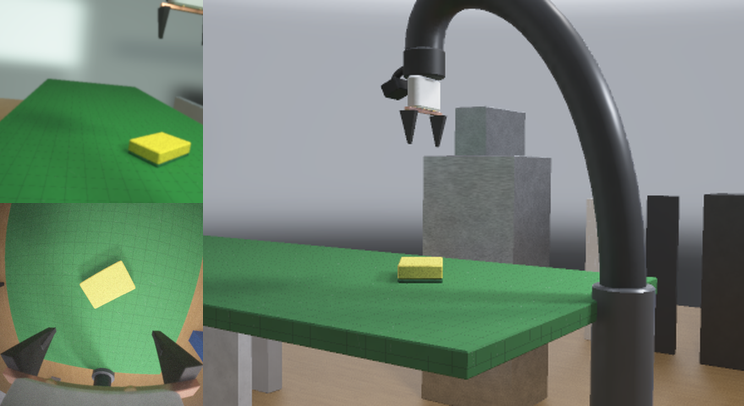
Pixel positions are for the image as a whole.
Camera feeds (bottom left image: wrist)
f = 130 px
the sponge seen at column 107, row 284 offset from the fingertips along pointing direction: 19.6 centimetres
